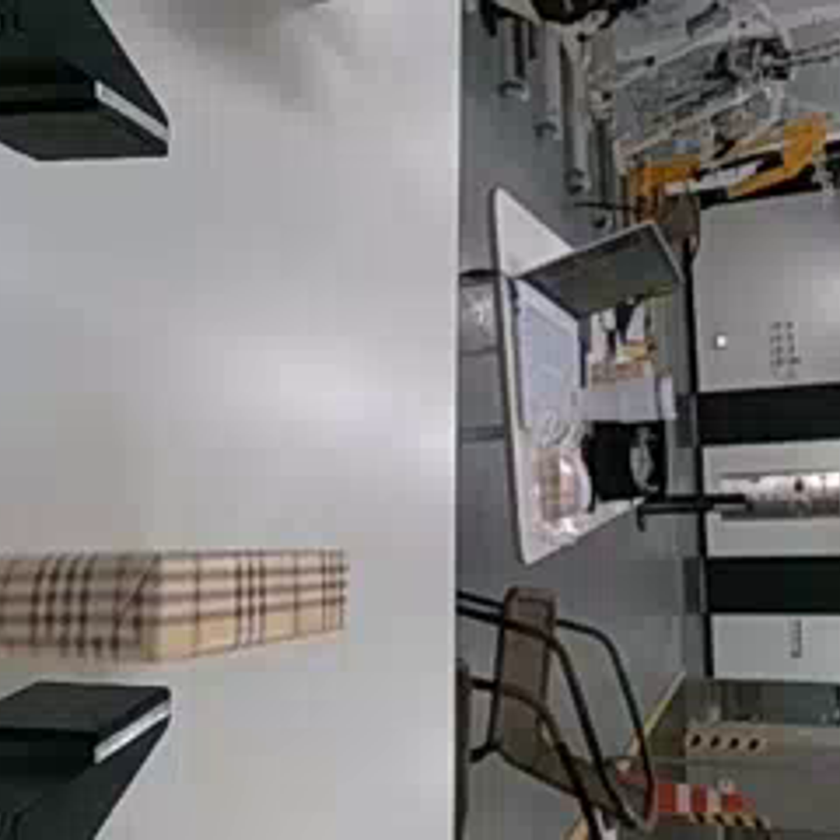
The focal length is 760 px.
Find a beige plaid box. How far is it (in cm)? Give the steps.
Position in the image: (155, 603)
Edge pixels: (116, 553), (118, 658)
Size in the image = sqrt((118 - 116)**2 + (658 - 553)**2) = 105 px
Real size ~ 2.9 cm
Distance from the camera = focal length * real size / size in the image = 760 * 2.9 / 105 = 21.0 cm
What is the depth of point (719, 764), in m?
7.387
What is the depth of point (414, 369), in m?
0.615
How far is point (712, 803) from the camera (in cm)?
439.7
